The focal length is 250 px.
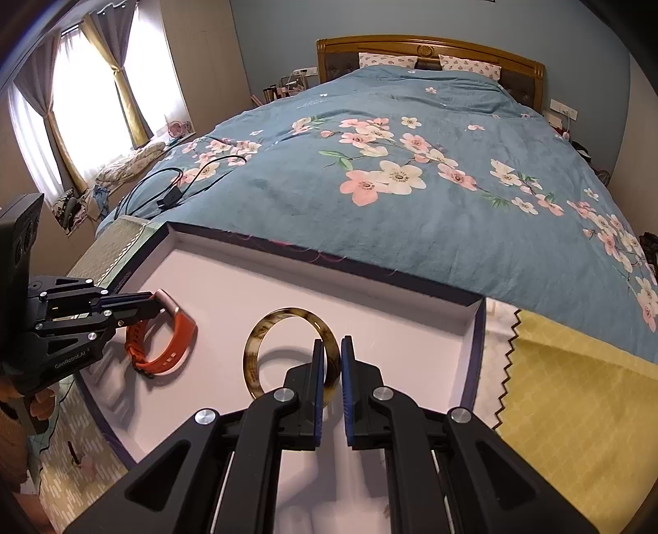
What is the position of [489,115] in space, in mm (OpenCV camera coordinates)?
(737, -783, 797)

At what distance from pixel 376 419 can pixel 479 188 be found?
0.477 meters

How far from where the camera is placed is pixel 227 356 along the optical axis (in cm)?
15.8

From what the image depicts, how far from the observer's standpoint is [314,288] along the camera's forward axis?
0.600 feet

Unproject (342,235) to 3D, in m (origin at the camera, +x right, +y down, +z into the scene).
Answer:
(0.017, -0.068, 0.343)

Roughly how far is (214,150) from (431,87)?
1242 mm

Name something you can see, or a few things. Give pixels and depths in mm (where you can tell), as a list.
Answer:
- watch [181,333]: 157 mm
- tortoiseshell bangle [263,341]
- box [370,296]: 168 mm

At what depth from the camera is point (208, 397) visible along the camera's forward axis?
0.460 feet

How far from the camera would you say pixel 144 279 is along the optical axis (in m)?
0.217

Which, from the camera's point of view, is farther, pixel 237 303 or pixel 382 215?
pixel 382 215

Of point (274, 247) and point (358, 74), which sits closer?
point (274, 247)

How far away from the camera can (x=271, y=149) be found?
19.45 inches

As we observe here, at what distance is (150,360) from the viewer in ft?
0.523

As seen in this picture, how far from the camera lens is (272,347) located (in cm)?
15.9

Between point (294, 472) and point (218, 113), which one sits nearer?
point (294, 472)

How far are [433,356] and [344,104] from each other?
32.80 inches

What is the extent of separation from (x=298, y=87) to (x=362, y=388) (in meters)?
2.571

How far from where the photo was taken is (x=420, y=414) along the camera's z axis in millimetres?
61
